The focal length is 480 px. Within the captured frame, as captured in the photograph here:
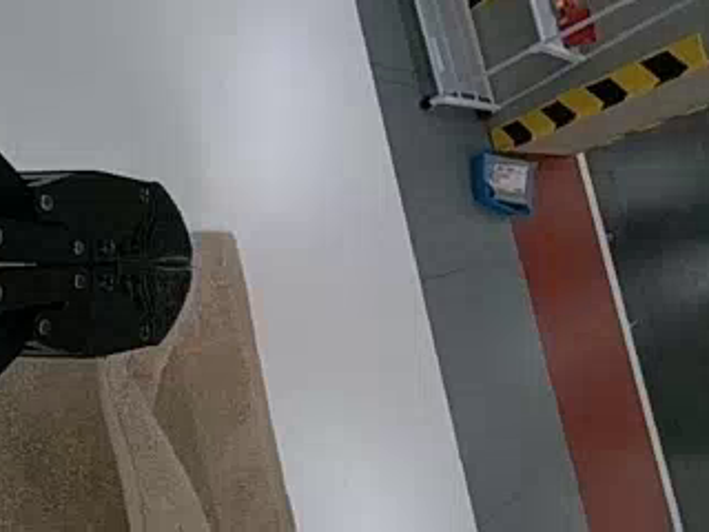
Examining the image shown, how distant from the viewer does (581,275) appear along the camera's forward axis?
7.937 ft

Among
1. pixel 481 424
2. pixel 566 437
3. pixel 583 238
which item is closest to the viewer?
pixel 481 424

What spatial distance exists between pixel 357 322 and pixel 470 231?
154.9 centimetres

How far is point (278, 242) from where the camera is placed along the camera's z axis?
361mm

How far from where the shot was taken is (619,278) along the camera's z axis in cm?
271.4

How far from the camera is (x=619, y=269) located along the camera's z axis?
273.8cm

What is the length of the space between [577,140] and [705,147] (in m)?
3.535

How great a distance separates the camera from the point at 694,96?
188.9 cm

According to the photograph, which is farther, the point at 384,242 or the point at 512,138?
the point at 512,138

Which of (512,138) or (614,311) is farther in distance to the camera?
(614,311)

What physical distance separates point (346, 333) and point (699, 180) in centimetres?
508.5

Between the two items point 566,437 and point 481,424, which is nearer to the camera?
point 481,424

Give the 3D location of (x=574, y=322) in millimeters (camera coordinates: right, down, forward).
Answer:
(1047, 268, 2277)

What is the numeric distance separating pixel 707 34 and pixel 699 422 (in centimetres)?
263.0

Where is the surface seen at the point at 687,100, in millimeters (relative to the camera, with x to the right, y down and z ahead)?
(1360, -674, 1941)

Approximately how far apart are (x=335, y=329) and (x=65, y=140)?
22.3cm

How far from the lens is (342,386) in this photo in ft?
1.222

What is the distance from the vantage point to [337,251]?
15.49 inches

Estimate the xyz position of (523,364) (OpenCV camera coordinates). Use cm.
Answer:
(67.7, 39.5, 192.0)

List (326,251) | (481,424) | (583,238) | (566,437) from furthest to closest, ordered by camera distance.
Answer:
(583,238), (566,437), (481,424), (326,251)

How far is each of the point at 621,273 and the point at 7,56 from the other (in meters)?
3.038

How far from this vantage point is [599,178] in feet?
9.225

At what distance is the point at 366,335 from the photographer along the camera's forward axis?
39.6cm
